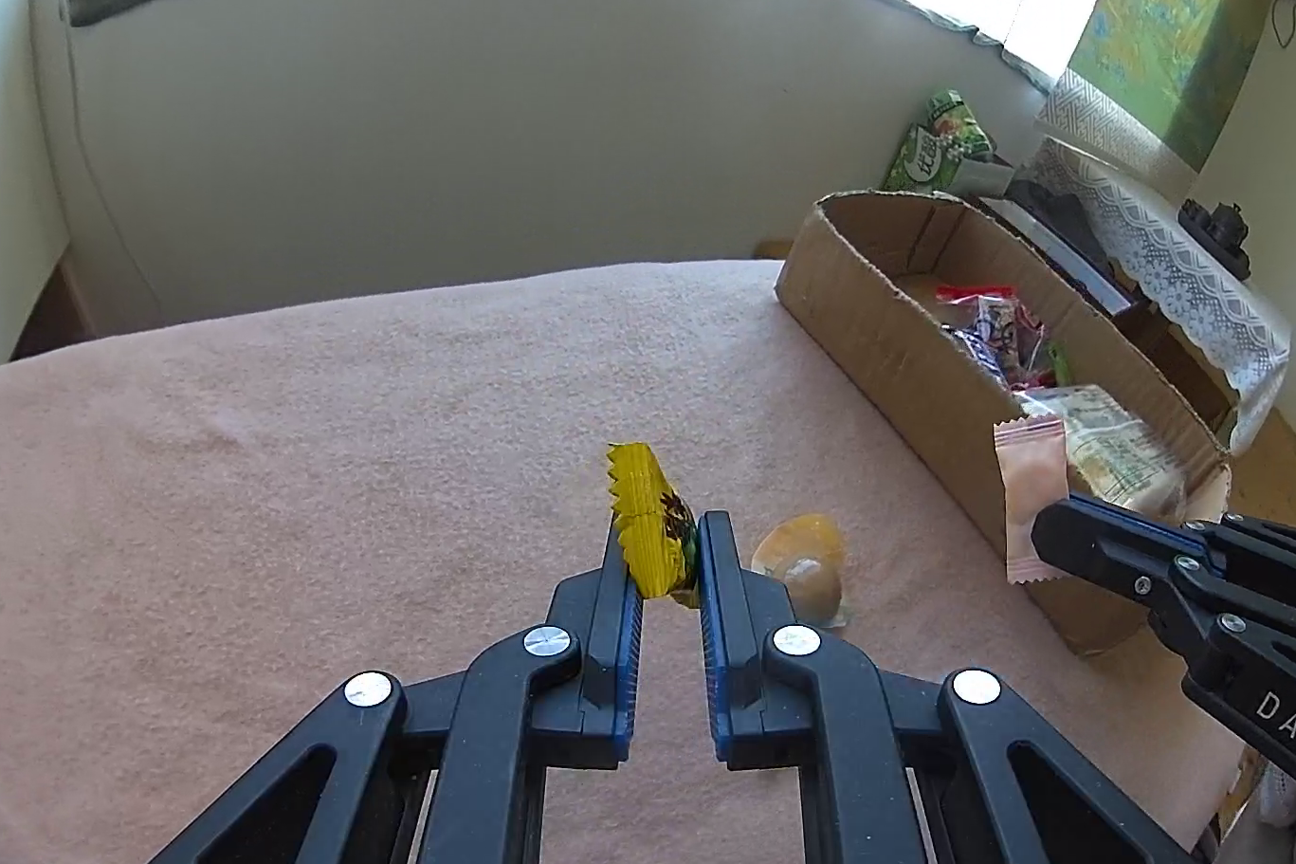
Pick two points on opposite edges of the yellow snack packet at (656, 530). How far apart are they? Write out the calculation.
Physical span ~ 2.8 cm
Opposite edges: (641, 443), (667, 593)
Span in the image = sqrt((667 - 641)**2 + (593 - 443)**2) = 152 px
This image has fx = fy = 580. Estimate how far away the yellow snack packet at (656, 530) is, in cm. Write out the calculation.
Distance = focal length * physical span / span in the image = 580 * 2.8 / 152 = 10.7 cm
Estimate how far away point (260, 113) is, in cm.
43.4
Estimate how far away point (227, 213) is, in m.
0.483
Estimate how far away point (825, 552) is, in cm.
19.3
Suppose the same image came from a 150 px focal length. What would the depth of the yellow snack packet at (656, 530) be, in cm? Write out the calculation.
Distance = focal length * physical span / span in the image = 150 * 2.8 / 152 = 2.8 cm
